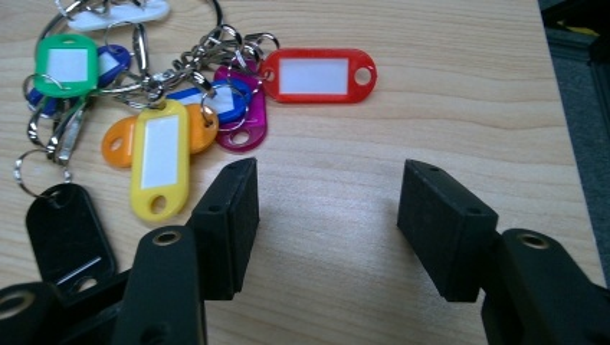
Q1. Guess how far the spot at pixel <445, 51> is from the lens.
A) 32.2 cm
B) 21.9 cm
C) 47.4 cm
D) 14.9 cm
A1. D) 14.9 cm

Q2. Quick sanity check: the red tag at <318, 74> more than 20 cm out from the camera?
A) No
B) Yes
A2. A) No

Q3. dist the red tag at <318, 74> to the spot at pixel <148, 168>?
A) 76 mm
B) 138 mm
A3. A) 76 mm

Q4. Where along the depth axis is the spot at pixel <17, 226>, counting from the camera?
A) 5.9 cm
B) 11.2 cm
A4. B) 11.2 cm

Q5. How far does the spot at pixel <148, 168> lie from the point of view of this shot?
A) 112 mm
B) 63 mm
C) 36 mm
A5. A) 112 mm

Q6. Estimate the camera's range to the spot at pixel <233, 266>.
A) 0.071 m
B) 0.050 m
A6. A) 0.071 m

